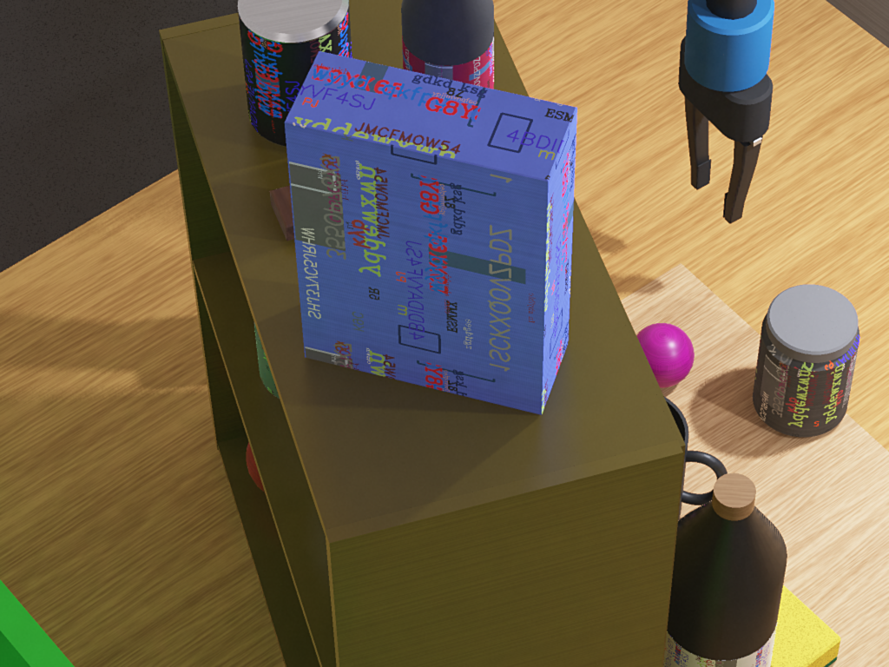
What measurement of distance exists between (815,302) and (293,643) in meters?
0.522

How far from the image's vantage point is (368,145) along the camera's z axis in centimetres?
149.7

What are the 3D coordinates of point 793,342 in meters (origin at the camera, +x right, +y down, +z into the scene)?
(0.290, 0.008, 2.160)

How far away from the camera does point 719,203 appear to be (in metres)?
2.417

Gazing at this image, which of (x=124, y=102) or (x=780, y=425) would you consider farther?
(x=124, y=102)

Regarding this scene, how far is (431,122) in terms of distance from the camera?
1.502 meters

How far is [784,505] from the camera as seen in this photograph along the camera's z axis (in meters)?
2.202

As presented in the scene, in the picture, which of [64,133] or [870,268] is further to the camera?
[64,133]

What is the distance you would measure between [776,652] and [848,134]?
60.8cm

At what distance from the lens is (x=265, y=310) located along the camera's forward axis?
1701 millimetres

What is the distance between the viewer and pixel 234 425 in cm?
222.6

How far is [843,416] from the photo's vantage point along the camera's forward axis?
2.248 metres

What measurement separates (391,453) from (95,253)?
2.712 feet

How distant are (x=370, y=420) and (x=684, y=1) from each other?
3.468 feet

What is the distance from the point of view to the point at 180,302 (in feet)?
7.709

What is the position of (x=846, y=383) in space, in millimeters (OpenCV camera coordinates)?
(340, 42, 2203)

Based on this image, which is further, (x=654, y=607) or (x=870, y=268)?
(x=870, y=268)
